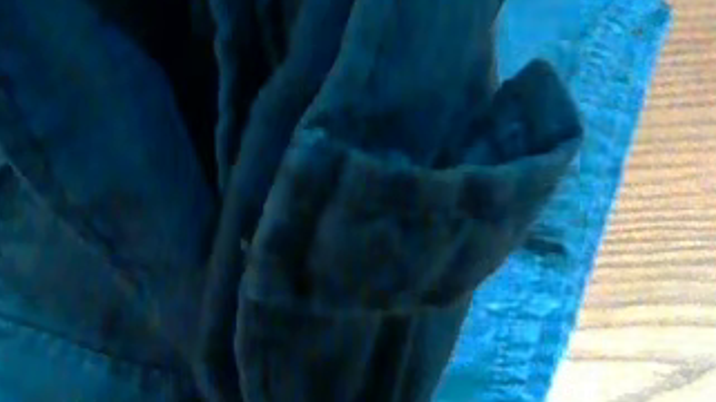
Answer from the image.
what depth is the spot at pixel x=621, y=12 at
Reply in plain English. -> Roughly 261 millimetres.
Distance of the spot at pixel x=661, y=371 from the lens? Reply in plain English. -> Approximately 298 millimetres.
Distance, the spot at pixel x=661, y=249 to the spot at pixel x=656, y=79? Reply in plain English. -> Looks like 64 millimetres.
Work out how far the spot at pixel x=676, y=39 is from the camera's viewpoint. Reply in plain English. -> 269 millimetres, roughly.
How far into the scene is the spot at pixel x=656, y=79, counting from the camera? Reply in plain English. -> About 271 millimetres.
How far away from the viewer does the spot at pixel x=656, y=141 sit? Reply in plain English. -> Maybe 276 millimetres.
